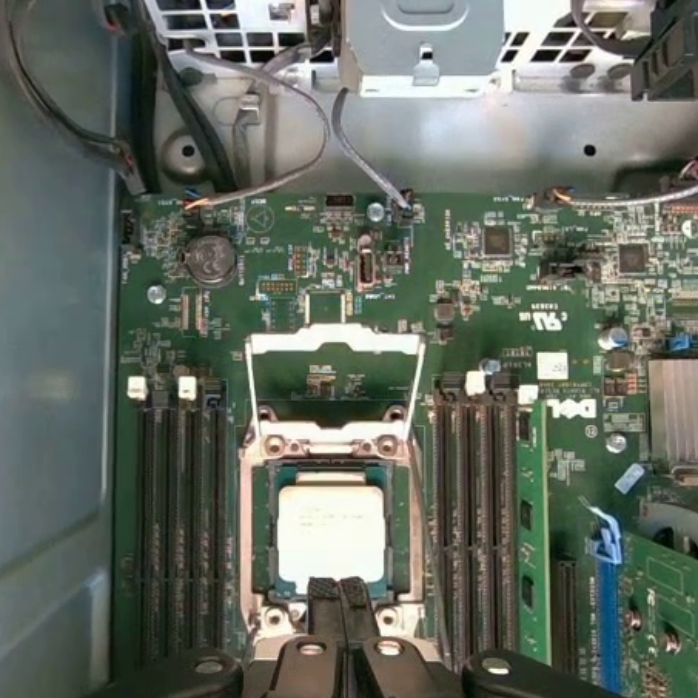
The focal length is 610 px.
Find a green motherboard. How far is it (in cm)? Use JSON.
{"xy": [606, 379], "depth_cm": 25.7}
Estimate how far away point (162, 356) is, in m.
0.262
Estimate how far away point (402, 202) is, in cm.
23.3
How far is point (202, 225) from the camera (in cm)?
26.5
